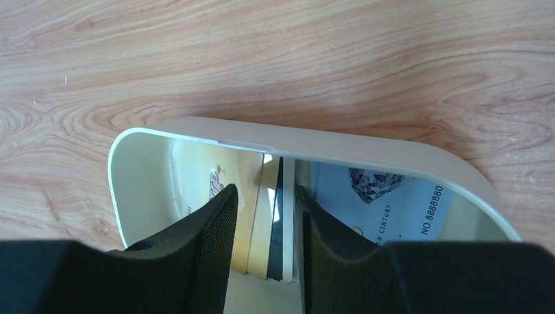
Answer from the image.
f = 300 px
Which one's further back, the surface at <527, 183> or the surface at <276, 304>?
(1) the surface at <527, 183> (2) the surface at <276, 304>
(2)
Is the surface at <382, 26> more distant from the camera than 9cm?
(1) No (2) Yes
(2)
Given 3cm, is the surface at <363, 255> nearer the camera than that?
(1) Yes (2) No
(2)
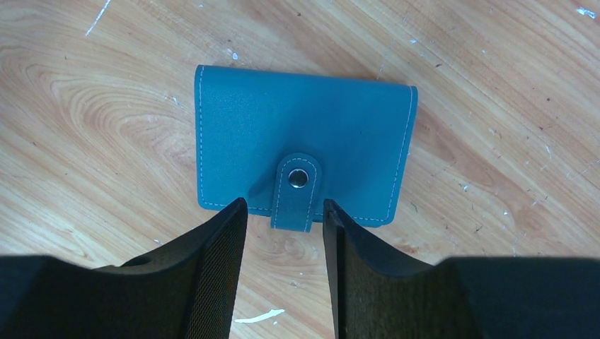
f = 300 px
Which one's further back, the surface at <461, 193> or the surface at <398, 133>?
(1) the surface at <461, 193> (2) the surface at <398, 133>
(1)
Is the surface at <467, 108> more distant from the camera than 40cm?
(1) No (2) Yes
(1)
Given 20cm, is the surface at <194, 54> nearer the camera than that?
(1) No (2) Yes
(2)
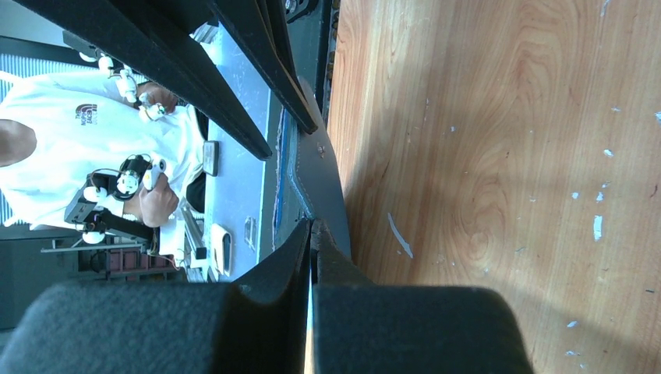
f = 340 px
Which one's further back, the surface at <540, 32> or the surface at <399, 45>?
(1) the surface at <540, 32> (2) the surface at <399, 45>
(2)
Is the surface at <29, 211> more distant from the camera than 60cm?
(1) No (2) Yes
(2)
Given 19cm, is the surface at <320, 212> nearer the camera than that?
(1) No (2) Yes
(2)
